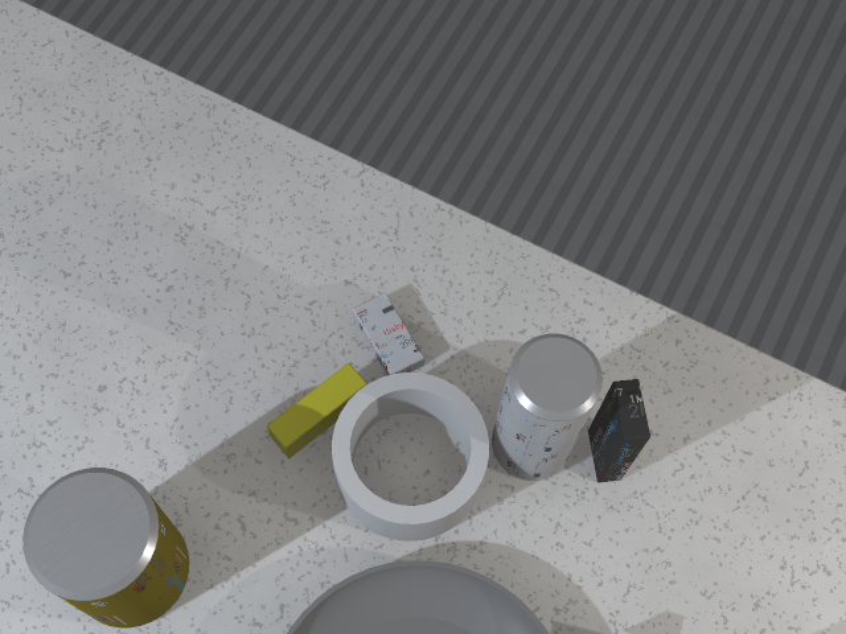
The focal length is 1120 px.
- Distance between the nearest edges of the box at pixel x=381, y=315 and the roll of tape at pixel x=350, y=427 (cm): 1.2
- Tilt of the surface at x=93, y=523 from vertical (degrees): 90
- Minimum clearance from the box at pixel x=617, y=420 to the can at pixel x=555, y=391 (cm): 1.3
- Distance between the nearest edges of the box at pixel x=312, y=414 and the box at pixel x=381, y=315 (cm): 1.8
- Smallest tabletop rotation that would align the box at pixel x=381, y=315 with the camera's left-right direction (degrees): 61
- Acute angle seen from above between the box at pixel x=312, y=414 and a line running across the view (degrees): 40
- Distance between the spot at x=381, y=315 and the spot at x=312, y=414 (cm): 8.8
